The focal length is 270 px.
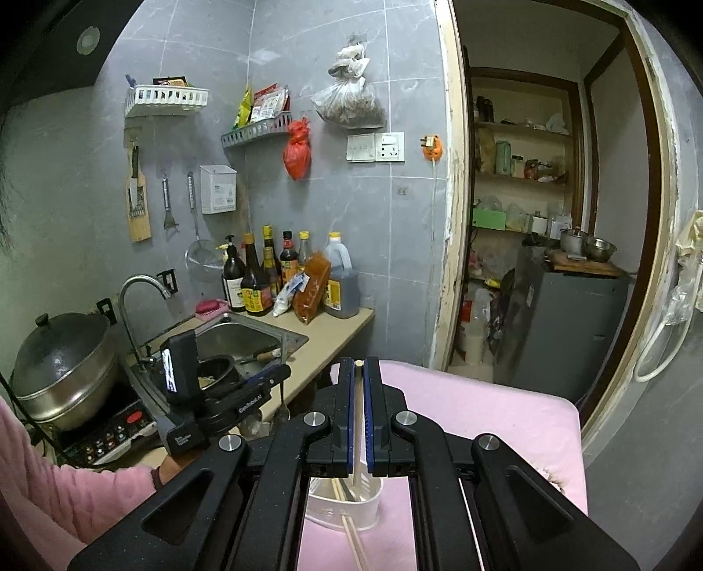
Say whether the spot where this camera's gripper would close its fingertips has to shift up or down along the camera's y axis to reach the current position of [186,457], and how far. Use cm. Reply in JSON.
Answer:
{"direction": "down", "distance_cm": 10.8}

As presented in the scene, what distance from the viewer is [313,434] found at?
0.234 ft

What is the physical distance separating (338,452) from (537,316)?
1.181 meters

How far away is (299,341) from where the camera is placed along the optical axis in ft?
2.349

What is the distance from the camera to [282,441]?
0.217 ft

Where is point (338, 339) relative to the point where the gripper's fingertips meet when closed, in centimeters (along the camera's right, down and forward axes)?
(-4.1, 8.1, 59.9)

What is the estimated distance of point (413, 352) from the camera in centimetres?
88.1

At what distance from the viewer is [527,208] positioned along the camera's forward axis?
160.7cm

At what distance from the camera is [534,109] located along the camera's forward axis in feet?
4.169

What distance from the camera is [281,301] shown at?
847 mm

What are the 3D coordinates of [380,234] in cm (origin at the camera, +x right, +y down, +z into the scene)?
(8.0, -18.4, 78.2)

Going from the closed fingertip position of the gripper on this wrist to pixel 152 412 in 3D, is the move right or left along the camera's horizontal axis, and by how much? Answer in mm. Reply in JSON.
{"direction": "left", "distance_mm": 377}

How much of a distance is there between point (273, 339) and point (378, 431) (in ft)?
2.325

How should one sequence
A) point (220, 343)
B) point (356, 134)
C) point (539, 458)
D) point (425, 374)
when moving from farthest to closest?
point (220, 343), point (356, 134), point (425, 374), point (539, 458)

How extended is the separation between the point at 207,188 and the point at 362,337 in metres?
0.742

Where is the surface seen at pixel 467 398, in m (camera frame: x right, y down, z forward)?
(0.230, 0.205, 0.484)

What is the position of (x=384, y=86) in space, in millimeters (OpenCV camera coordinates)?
(88, -594, 592)

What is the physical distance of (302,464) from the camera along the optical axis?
0.060 metres

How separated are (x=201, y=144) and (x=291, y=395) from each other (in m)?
0.847

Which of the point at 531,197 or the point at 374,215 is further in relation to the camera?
the point at 531,197

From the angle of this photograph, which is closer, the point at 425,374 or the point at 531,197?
the point at 425,374

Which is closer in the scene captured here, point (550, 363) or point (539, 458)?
point (539, 458)

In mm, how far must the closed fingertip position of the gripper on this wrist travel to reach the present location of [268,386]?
173

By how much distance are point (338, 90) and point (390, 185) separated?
31.4 cm

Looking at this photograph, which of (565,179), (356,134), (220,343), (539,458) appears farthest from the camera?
(565,179)

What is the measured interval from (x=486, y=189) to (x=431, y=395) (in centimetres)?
176.8

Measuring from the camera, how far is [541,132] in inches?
50.35
